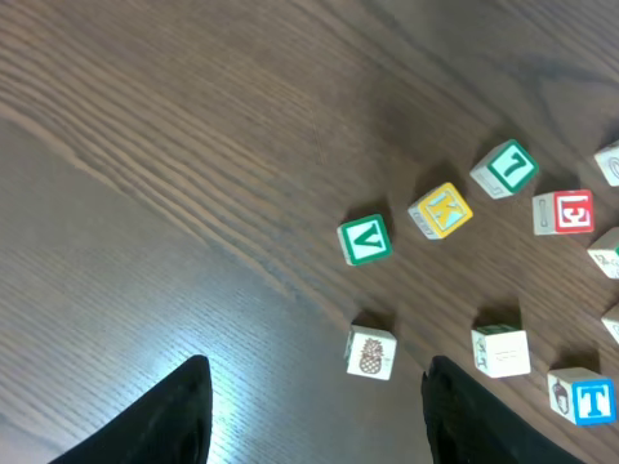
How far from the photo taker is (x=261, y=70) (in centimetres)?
33.1

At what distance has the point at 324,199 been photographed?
32.7cm

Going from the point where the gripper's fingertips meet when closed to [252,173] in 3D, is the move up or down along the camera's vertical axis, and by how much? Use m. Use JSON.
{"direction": "up", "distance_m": 0.079}

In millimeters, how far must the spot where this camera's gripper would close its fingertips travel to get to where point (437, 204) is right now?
228

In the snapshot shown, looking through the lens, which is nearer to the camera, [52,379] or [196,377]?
[196,377]

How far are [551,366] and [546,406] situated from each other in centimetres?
3.1

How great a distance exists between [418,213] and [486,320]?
4.07 inches

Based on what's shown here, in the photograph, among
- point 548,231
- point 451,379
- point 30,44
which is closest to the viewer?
point 451,379

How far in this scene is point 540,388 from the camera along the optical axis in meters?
0.322

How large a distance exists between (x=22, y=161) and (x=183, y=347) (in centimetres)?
19.1

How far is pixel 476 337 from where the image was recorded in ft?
1.023

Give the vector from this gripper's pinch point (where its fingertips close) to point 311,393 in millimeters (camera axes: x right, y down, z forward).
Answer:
(1, 90, 225)

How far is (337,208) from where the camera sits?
326mm

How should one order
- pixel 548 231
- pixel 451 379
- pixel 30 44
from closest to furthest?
pixel 451 379 → pixel 548 231 → pixel 30 44

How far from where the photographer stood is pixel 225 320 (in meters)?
0.321

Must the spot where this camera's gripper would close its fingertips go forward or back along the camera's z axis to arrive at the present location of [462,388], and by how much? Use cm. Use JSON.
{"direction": "back", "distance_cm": 1.9}

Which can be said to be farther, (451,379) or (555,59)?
(555,59)

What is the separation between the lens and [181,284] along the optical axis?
0.322m

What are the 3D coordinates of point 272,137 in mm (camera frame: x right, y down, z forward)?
(-28, -74, 328)

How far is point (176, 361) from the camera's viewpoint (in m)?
0.320

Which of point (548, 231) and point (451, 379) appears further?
point (548, 231)

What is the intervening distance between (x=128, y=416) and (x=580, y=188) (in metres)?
0.366

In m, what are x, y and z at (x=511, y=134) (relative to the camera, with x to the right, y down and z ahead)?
(0.161, -0.078, 0.331)

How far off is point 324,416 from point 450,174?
212 mm

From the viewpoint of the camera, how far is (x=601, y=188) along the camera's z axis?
0.330 m

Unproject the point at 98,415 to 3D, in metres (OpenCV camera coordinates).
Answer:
(-0.160, 0.140, 0.317)

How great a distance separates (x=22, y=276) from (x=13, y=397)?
0.092 meters
